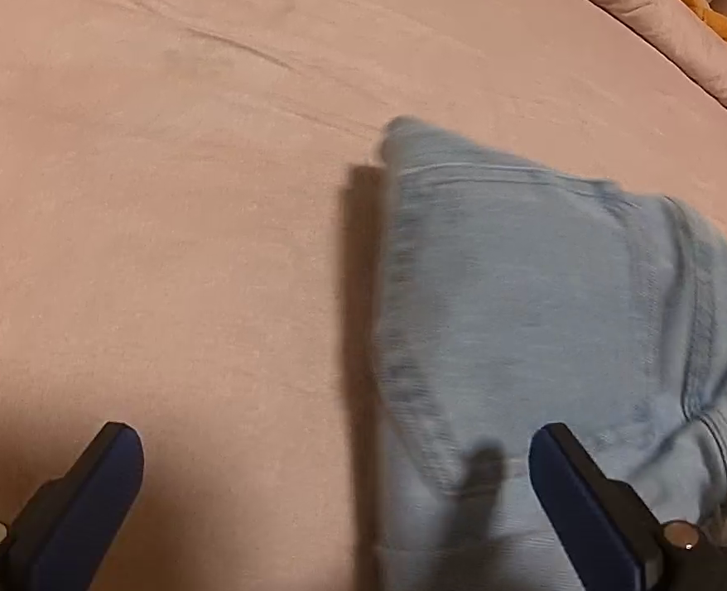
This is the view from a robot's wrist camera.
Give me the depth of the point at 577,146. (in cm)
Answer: It's 30.5 cm away.
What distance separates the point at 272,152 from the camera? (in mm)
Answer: Roughly 195 mm.
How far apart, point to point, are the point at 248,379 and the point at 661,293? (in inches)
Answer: About 5.6 in apart.
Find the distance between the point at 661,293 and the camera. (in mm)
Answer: 156 mm.
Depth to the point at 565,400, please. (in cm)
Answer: Looks like 13.7 cm.
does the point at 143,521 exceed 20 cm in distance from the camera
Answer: no
